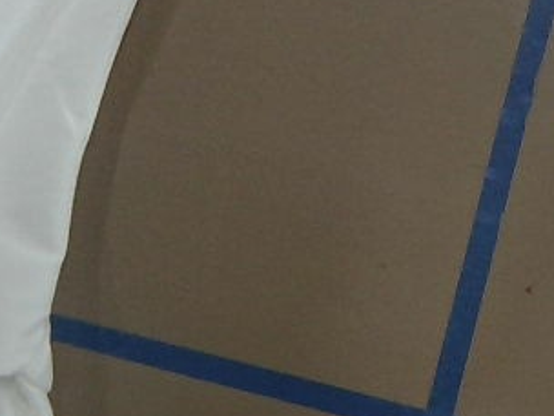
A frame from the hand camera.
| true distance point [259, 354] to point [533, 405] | 4 in. |
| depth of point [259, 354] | 12 in. |
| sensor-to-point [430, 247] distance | 12 in. |
